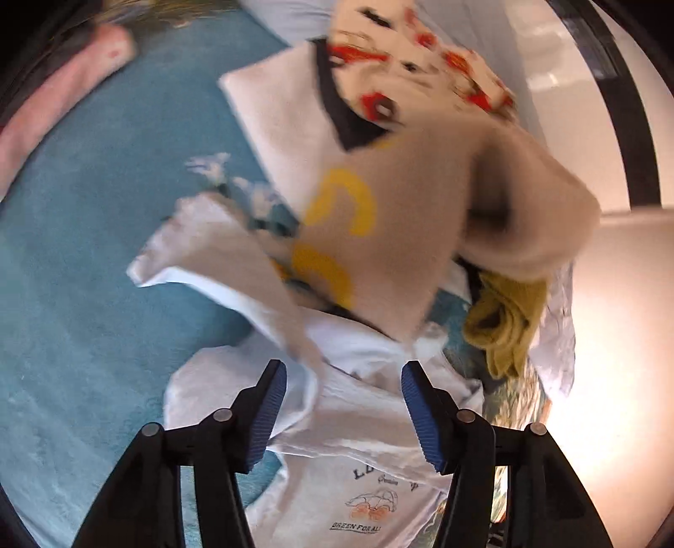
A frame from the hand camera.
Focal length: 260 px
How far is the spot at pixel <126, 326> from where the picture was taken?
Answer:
The spot at pixel <126, 326> sits about 5.4in away.
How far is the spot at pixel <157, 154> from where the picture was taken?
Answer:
The spot at pixel <157, 154> sits about 5.6in away.
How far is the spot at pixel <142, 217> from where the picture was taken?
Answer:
The spot at pixel <142, 217> sits about 5.7in away.
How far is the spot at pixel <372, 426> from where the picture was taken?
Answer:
The spot at pixel <372, 426> sits about 9.9in away.
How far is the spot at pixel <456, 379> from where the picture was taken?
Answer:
The spot at pixel <456, 379> sits about 13.1in away.
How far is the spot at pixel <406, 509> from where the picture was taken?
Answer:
The spot at pixel <406, 509> sits about 11.4in away.
